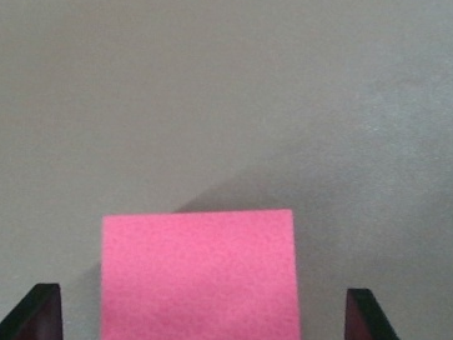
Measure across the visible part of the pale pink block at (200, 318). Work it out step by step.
True span ≈ 5.6 cm
Edge pixels: (102, 322), (299, 315)
Apparent span = sqrt((299 - 102)^2 + (322 - 315)^2) = 197 px
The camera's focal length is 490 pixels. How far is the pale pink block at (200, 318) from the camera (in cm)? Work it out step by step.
Depth = focal length * true span / apparent span = 490 * 5.6 / 197 = 13.9 cm
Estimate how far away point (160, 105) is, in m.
0.223
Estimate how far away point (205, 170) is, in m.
0.214
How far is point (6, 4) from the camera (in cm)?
23.8
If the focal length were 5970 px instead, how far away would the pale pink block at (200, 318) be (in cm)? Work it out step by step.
Depth = focal length * true span / apparent span = 5970 * 5.6 / 197 = 169.7 cm
